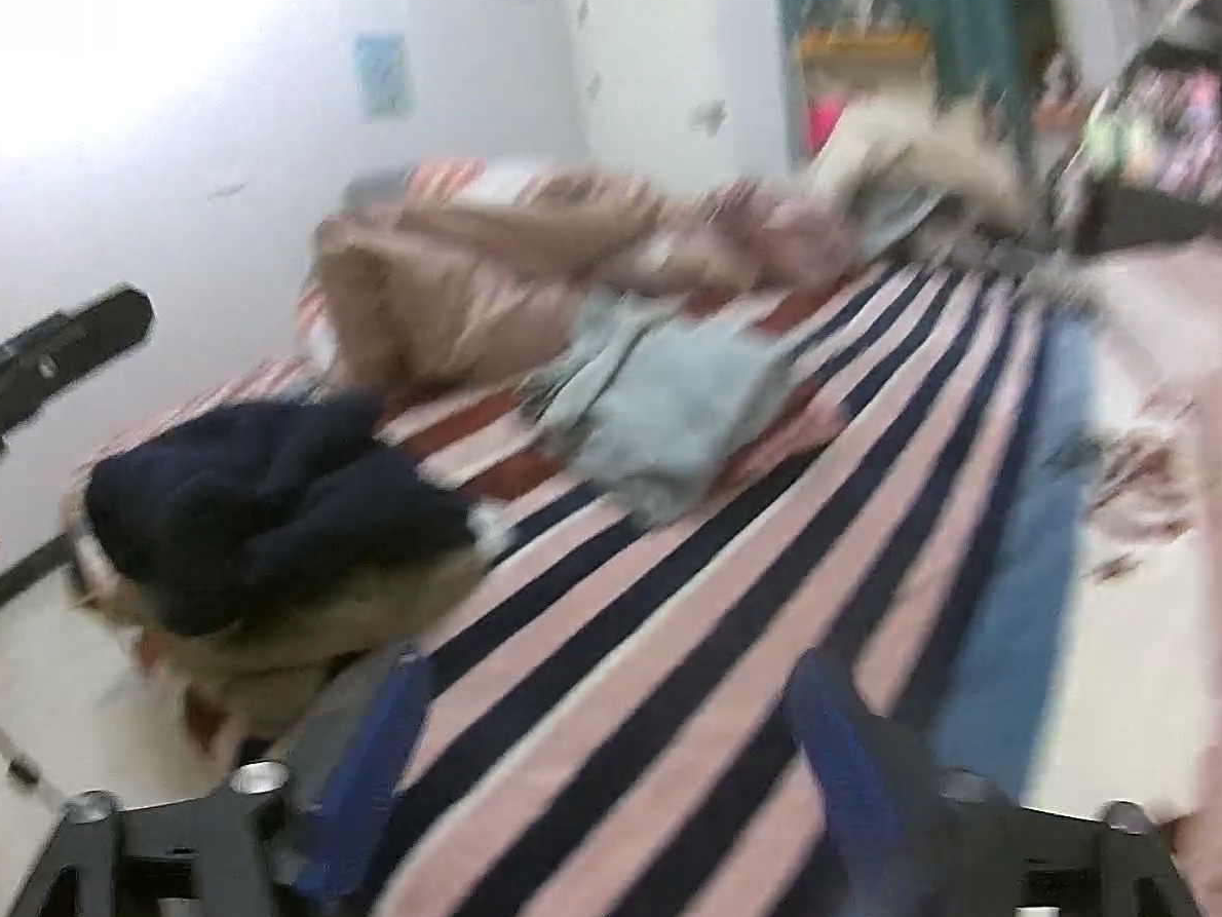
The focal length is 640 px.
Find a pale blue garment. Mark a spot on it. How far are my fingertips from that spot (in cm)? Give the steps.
Where the fingertips would meet: at (614, 665), depth ≈ 12.9 cm
Pale blue garment: at (649, 400), depth ≈ 56.1 cm
Ahead = object depth - fingertip depth = 56.1 - 12.9 = 43.2 cm
Right of the fingertips ≈ 3.5 cm
Down from the fingertips ≈ -11.7 cm
Straight-line distance = √(ahead² + right² + down²) = √(43.2² + 3.5² + (-11.7)²) = 44.9 cm
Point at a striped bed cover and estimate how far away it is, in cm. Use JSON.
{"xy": [609, 877], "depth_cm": 25.5}
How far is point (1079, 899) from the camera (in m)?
0.054
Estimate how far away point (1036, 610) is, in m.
0.358
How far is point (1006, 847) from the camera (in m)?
0.058
